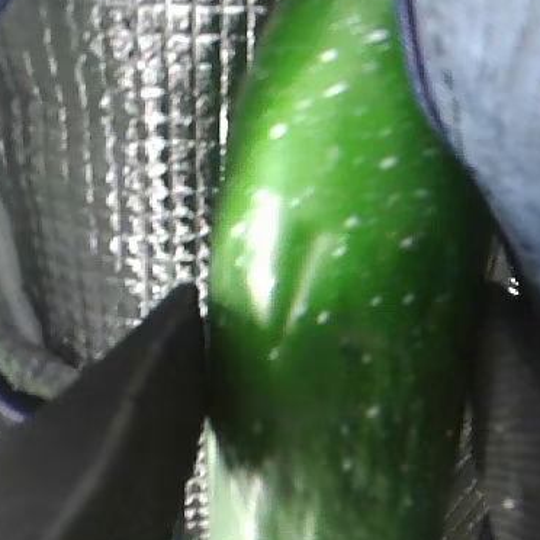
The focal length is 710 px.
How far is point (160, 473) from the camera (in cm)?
9.4
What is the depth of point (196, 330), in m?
0.110
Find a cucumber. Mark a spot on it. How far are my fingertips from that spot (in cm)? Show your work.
Where the fingertips would meet: at (334, 332), depth ≈ 12.1 cm
Cucumber: at (344, 282), depth ≈ 9.4 cm
Forward = object depth - fingertip depth = 9.4 - 12.1 = -2.7 cm
Right of the fingertips ≈ 0.2 cm
Down from the fingertips ≈ -1.2 cm
Straight-line distance = √(forward² + right² + down²) = √((-2.7)² + 0.2² + (-1.2)²) = 3.0 cm
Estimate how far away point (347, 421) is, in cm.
9.7
